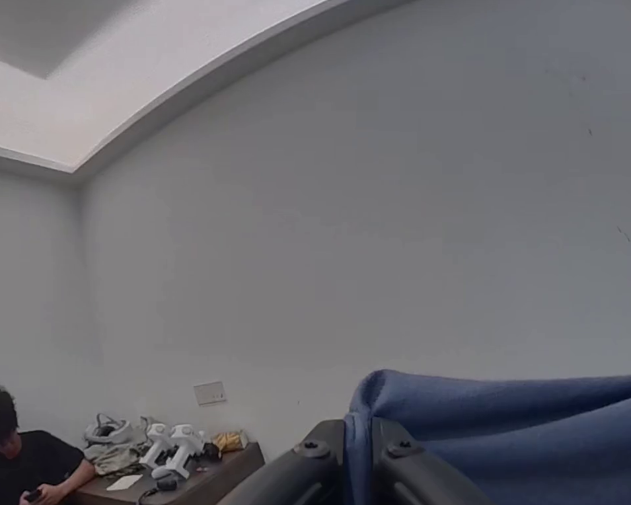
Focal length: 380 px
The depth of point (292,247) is 148.6 cm.
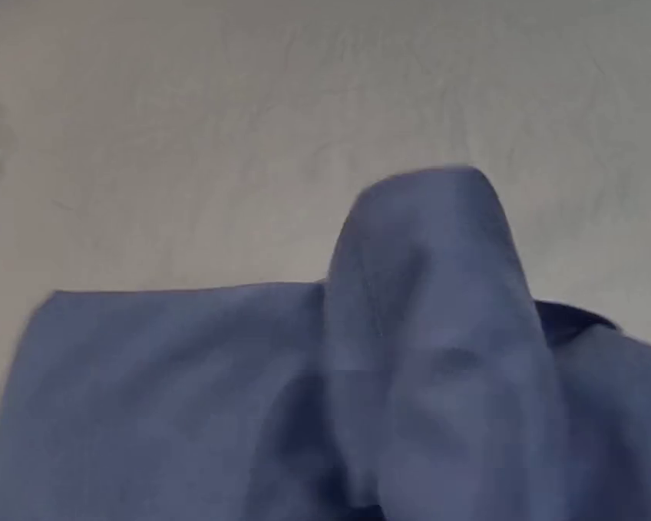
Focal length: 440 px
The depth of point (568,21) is 30.5 cm.
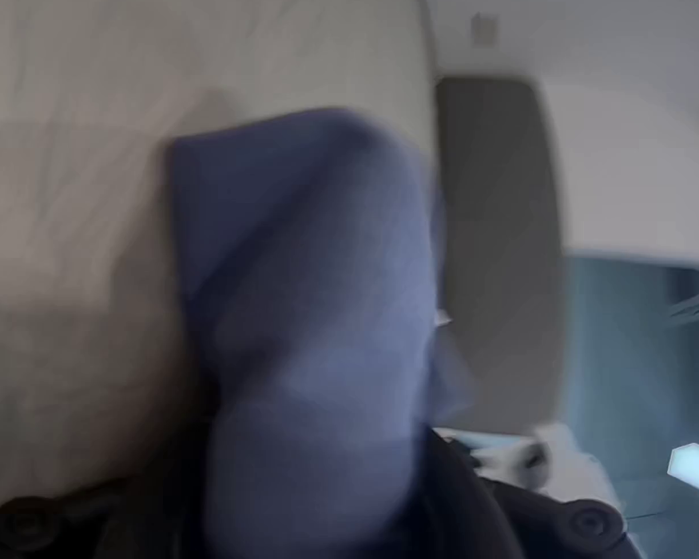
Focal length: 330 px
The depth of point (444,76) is 127.6 cm.
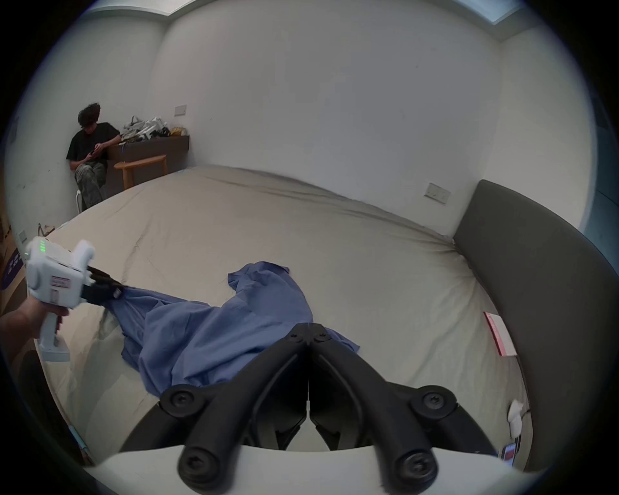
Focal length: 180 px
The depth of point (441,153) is 83.5 cm.
